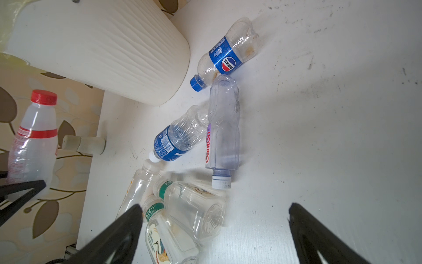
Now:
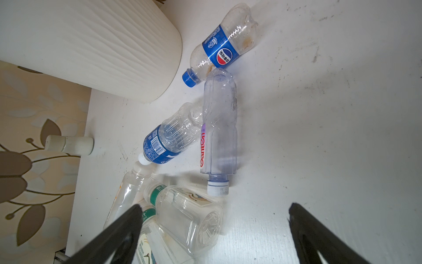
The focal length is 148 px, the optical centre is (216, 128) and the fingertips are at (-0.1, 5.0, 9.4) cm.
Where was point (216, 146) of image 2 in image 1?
[220, 145]
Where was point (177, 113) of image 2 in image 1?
[185, 114]
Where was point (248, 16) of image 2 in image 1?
[250, 29]
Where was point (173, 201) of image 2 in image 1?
[181, 194]
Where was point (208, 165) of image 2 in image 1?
[213, 161]
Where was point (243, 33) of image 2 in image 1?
[245, 43]
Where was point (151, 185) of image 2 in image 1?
[159, 181]
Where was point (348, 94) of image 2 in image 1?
[340, 98]
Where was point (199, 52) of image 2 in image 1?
[205, 60]
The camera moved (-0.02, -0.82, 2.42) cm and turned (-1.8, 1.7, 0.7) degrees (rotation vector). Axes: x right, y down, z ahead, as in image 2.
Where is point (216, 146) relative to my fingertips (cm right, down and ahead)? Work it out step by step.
In image 1: (220, 145)
Lens distortion: small
Corrected for the turn = (220, 145) rotated by (1.8, -1.7, -0.7) degrees = (216, 140)
Disparity in y = 140 - 146 = -6 px, too small to triangulate
Depth by eye: about 21.3 cm
Right of the camera = (x - centre x) * depth / focal length = (216 - 216) * 21.3 / 148 = 0.0 cm
Down from the camera = (y - centre y) * depth / focal length = (146 - 128) * 21.3 / 148 = 2.6 cm
From the fingertips = (right, down, depth) - fingertips = (0.0, 2.6, 21.3) - (-0.1, 5.0, 9.4) = (0.1, -2.4, 11.9) cm
Between the fingers? no
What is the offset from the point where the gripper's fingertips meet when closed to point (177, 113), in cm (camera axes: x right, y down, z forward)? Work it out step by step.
In image 1: (185, 114)
Lens distortion: small
Corrected for the turn = (185, 114) rotated by (1.8, -1.7, -0.7) degrees = (180, 110)
Disparity in x = 180 - 177 = 3 px, too small to triangulate
Depth by eye: about 25.2 cm
Right of the camera: about -6.6 cm
Down from the camera: about -2.3 cm
From the fingertips = (right, down, depth) - fingertips = (-6.6, -2.3, 25.2) - (-0.1, 5.0, 9.4) = (-6.5, -7.3, 15.8) cm
Between the fingers? no
